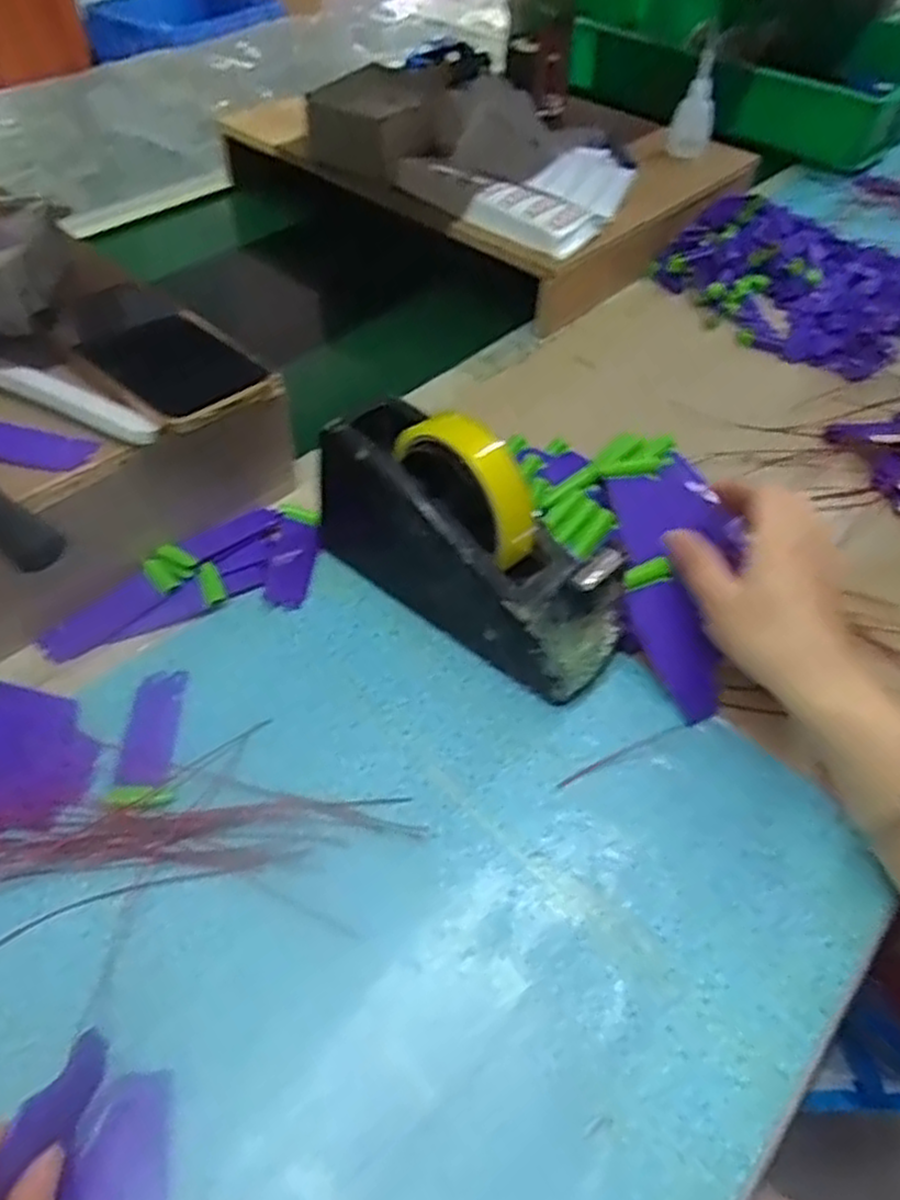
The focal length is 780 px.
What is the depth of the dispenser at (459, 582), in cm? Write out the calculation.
Edge pixels: (321, 431), (618, 644)
Physical span ≈ 20.0 cm
Span in the image = √((618 - 321)² + (644 - 431)²) = 365 px
Distance from the camera = focal length × physical span / span in the image = 780 × 20.0 / 365 = 42.7 cm
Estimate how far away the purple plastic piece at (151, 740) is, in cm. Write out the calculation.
Edge pixels: (156, 674), (137, 809)
Physical span ≈ 7.0 cm
Span in the image = √((156 - 137)² + (809 - 674)²) = 136 px
Distance from the camera = focal length × physical span / span in the image = 780 × 7.0 / 136 = 40.1 cm
